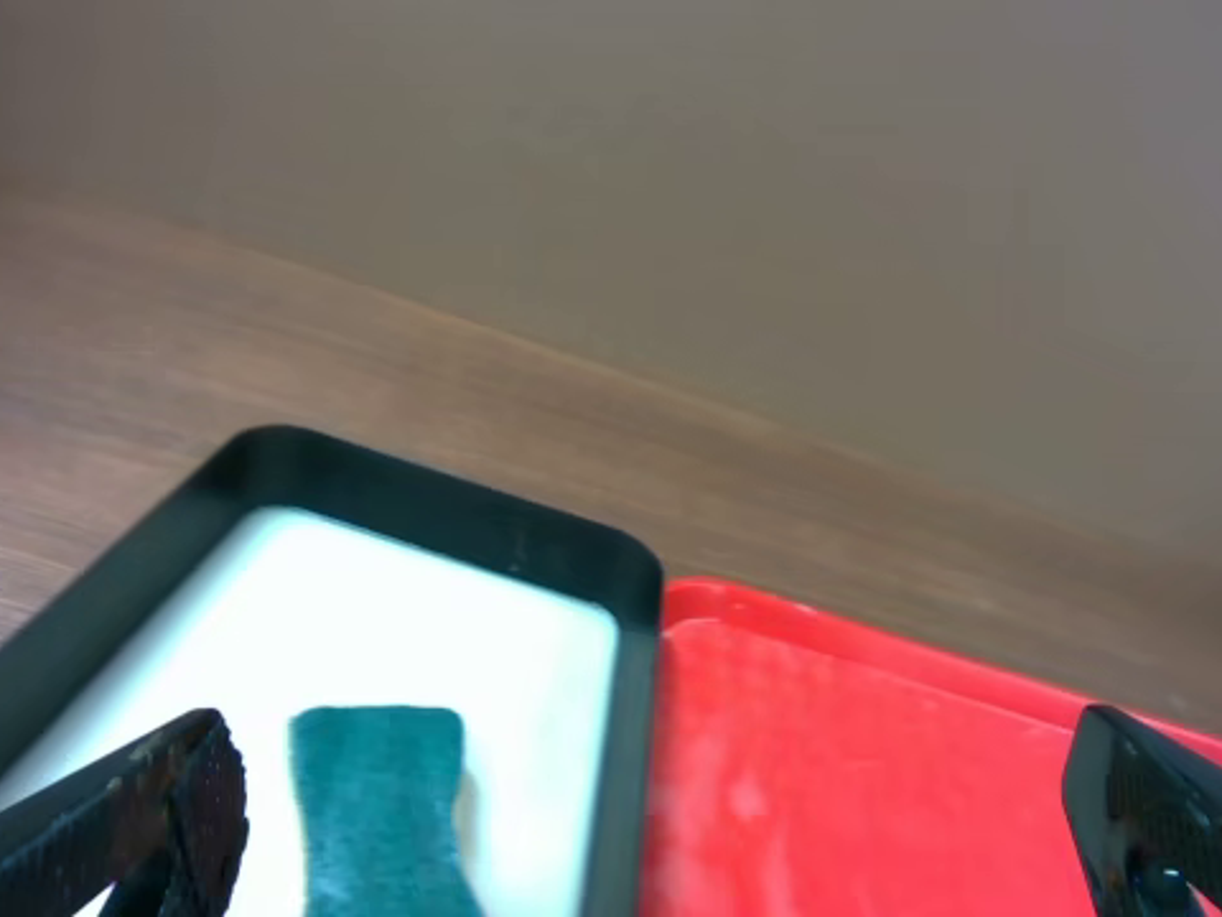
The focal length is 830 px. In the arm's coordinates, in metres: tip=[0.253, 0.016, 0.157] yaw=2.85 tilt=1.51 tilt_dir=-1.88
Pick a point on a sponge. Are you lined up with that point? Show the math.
Sponge: pixel (383, 796)
Going straight down, the gripper lands: below the picture
Error right in the picture ≈ -0.033 m
Error up in the picture ≈ 0.088 m
Picture right, in the arm's axes = (cos(yaw), sin(yaw)) = (cos(2.85), sin(2.85)) = (-0.958, 0.287)
Picture up, in the arm's axes = (-sin(yaw), cos(yaw)) = (-0.287, -0.958)
Move = error right × picture right + error up × picture up = -0.033 × (-0.958, 0.287) + 0.088 × (-0.287, -0.958) = (0.006, -0.094) m
Target = tip + move = (0.253, 0.016) + (0.006, -0.094) = (0.259, -0.078) m
Length of the move = √(0.006² + (-0.094)²) = 0.094 m
Lined up (within 0.02 m)? 0.094 ≥ 0.02, so no
